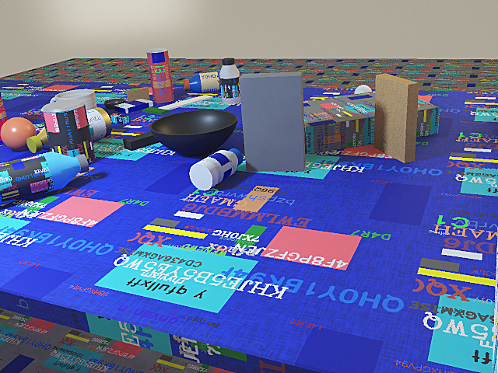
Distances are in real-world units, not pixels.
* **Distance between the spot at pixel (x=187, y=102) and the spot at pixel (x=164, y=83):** 76 mm
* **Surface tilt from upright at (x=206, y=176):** 1°
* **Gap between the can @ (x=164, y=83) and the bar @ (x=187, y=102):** 25 mm
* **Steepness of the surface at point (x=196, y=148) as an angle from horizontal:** 47°
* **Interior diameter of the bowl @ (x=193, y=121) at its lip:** 154 mm
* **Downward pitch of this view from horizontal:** 23°
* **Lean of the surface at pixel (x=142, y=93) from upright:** 0°
